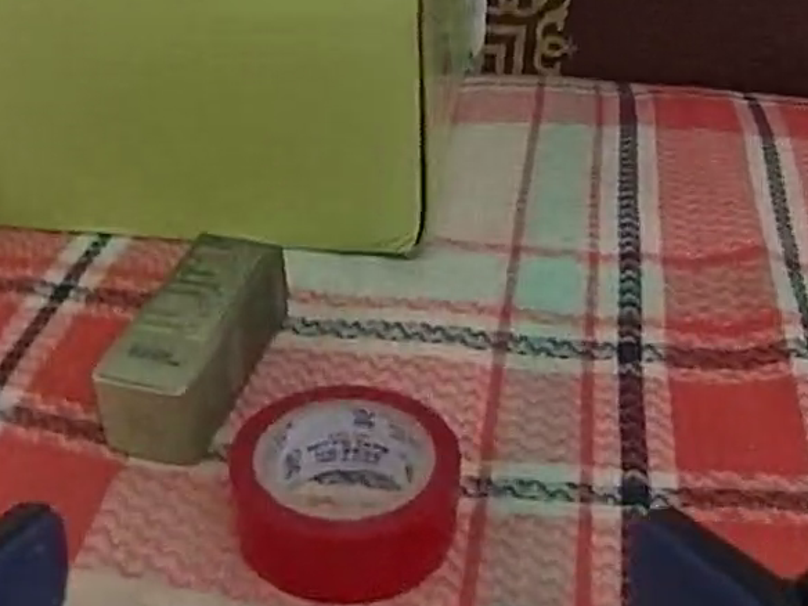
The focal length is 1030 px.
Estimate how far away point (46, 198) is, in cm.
30.0
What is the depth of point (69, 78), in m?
0.27
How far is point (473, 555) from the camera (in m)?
0.20
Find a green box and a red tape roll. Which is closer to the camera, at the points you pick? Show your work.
Green box: pixel (175, 92), depth ≈ 27.1 cm
Red tape roll: pixel (343, 479), depth ≈ 19.7 cm
Depths: 19.7 < 27.1
Answer: red tape roll
